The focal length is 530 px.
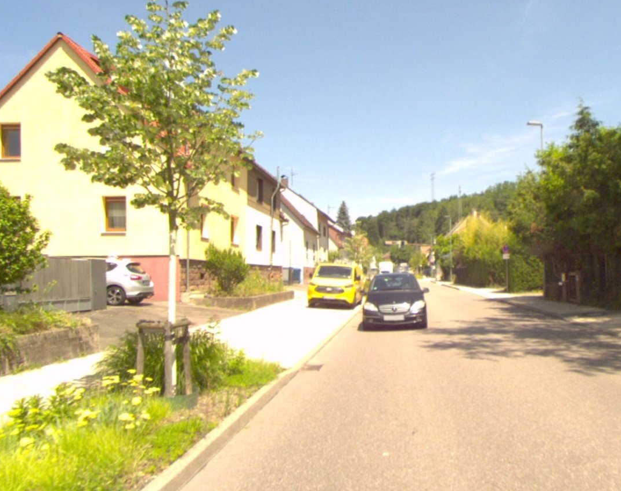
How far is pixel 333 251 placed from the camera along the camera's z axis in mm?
74263

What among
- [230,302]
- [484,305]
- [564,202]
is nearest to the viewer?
[564,202]

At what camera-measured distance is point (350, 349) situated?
38.6 ft

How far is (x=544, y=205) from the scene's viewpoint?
64.8 feet

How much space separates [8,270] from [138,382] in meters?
3.81

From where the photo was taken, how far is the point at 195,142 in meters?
6.15

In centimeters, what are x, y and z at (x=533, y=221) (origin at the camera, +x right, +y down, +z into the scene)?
(912, -99, 2016)

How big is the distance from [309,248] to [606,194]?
37136 millimetres

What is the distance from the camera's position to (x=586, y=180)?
13992 millimetres

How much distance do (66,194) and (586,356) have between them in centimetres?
1970

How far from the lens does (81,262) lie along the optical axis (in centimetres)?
1834

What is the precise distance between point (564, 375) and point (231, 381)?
497cm

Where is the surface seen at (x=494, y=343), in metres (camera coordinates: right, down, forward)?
(4.19, 2.20, 11.17)

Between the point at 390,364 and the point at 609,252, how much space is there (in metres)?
10.2

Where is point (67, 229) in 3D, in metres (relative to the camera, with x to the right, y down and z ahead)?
(-8.89, -0.53, 22.11)

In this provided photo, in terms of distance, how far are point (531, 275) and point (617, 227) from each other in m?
16.3

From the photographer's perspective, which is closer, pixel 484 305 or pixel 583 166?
pixel 583 166

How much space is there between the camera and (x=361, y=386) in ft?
25.4

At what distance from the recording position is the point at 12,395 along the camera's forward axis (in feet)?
25.0

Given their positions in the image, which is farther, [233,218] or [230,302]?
[233,218]

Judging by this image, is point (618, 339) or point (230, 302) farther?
point (230, 302)

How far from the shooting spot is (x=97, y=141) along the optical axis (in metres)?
6.08

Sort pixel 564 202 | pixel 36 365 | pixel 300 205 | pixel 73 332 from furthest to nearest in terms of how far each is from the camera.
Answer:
pixel 300 205 → pixel 564 202 → pixel 73 332 → pixel 36 365
